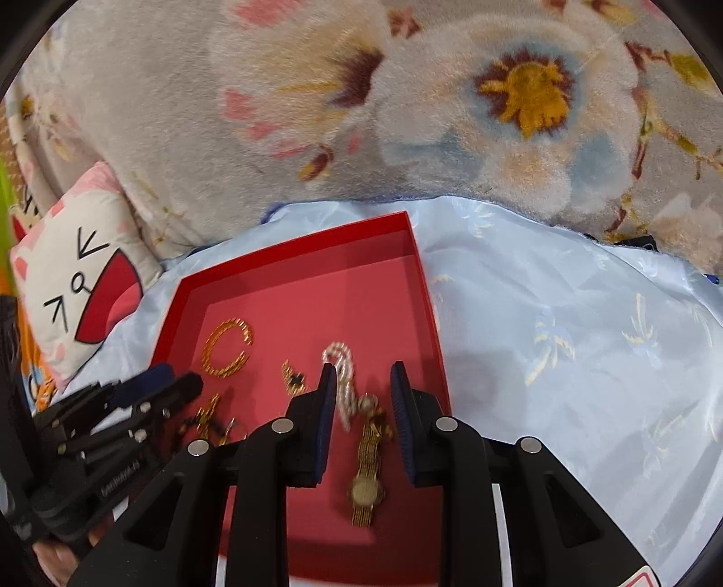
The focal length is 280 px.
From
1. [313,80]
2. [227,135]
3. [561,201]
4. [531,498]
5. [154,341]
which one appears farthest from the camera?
[154,341]

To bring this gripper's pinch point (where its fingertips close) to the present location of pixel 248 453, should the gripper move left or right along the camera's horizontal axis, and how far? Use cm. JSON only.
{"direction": "left", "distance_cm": 3.3}

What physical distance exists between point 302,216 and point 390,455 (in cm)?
24.6

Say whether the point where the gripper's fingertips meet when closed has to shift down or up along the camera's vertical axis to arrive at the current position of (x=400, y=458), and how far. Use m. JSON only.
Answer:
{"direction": "down", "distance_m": 0.061}

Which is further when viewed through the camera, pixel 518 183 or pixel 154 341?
pixel 154 341

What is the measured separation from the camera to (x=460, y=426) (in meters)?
0.076

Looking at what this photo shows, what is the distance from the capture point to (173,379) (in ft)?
0.469

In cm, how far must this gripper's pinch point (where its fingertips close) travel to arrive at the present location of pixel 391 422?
6.1

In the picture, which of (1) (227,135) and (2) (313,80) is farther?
(1) (227,135)

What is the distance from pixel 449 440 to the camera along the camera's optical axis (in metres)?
0.070

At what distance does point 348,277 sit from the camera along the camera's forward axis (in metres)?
0.253

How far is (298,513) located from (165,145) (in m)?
0.402

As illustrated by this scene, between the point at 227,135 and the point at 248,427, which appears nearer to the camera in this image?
the point at 248,427

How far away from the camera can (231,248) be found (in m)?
0.347

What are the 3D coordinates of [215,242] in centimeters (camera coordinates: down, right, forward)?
(-9.7, -23.3, 39.1)

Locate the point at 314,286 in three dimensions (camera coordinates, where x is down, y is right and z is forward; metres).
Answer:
(-0.016, -0.046, 0.258)

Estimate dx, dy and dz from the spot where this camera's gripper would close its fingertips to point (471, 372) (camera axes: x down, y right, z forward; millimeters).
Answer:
(9, 71, 43)

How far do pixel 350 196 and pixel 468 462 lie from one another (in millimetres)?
264

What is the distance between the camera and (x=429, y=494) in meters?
0.137

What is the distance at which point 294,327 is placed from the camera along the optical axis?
0.784ft

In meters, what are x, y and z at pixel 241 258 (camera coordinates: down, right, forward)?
(-0.043, -0.114, 0.244)

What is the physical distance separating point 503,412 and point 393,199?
206 mm

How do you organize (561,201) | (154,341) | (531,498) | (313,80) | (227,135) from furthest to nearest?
1. (154,341)
2. (227,135)
3. (561,201)
4. (313,80)
5. (531,498)

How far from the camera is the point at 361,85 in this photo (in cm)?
15.9

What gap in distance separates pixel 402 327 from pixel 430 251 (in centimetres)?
7.0

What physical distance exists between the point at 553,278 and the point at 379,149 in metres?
0.176

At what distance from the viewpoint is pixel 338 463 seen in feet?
0.537
